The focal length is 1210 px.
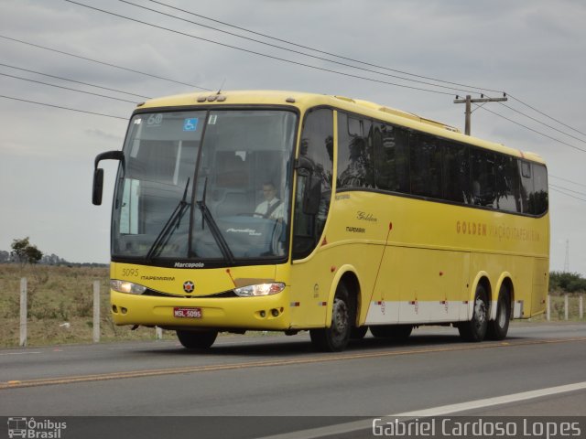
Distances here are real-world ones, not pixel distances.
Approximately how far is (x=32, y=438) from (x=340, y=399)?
3.81 meters

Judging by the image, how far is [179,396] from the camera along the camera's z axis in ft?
36.7

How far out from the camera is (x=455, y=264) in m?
23.7

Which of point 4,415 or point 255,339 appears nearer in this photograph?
point 4,415

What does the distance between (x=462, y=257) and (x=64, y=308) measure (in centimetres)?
1745

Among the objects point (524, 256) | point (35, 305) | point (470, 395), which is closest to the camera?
point (470, 395)

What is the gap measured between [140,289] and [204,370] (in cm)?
352

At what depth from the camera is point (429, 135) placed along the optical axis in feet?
74.4

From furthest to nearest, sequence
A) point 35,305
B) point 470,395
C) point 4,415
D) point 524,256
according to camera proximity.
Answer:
1. point 35,305
2. point 524,256
3. point 470,395
4. point 4,415

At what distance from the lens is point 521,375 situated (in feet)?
48.6

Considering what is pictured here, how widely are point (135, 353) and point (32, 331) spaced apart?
1238 centimetres

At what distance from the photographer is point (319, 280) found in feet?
58.4

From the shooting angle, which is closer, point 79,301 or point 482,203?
point 482,203

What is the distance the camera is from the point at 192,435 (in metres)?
8.83

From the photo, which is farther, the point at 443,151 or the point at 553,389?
the point at 443,151

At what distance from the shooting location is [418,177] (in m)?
21.8

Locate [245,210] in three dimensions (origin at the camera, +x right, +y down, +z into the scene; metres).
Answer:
(-0.66, -0.12, 16.91)

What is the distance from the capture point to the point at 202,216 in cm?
1700

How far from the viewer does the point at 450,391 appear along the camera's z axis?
12492mm

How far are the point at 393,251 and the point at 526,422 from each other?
1097cm

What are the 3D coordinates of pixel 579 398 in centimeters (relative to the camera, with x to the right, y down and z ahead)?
(285, 178, 1208)

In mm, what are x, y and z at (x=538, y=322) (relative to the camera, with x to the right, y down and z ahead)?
(9033, 3785, 44594)

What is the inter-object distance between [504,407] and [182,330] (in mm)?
8356
